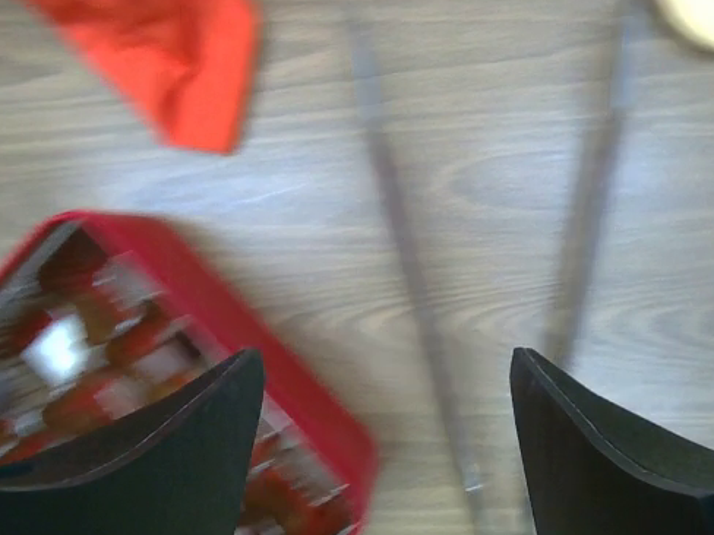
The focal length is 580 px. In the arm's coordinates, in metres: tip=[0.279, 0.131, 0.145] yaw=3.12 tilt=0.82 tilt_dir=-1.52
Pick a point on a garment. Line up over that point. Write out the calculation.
Garment: at (158, 10)
Where the gripper would land: (416, 315)
Gap right in the image ~ -0.105 m
Gap up in the image ~ 0.133 m
Image right, in the arm's axes = (cos(yaw), sin(yaw)) = (cos(3.12), sin(3.12)) = (-1.000, 0.022)
Image up, in the arm's axes = (-sin(yaw), cos(yaw)) = (-0.022, -1.000)
Move = gap right * image right + gap up * image up = -0.105 * (-1.000, 0.022) + 0.133 * (-0.022, -1.000) = (0.102, -0.135) m
Goal = tip + move = (0.279, 0.131) + (0.102, -0.135) = (0.381, -0.004) m
Length of the move = sqrt(0.102**2 + (-0.135)**2) = 0.169 m
Already lined up (within 0.02 m)? 0.169 >= 0.02, so no
